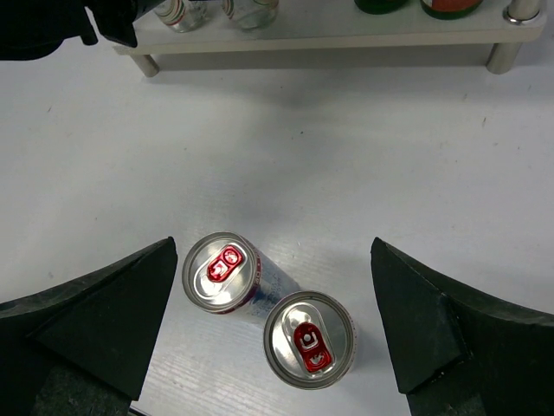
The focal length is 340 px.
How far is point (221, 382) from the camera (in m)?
0.315
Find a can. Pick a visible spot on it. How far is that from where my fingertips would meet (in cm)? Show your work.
Where the fingertips would meet: at (272, 248), depth ≈ 14.9 cm
Can: at (310, 340), depth ≈ 18.3 cm
Ahead = object depth − fingertip depth = 18.3 − 14.9 = 3.4 cm
Right of the fingertips ≈ 1.9 cm
Down from the fingertips ≈ 5.4 cm
Total distance = √(ahead² + right² + down²) = √(3.4² + 1.9² + 5.4²) = 6.7 cm
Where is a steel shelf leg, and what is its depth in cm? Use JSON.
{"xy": [144, 62], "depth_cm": 48.2}
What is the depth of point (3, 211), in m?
0.471
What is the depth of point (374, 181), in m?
0.354
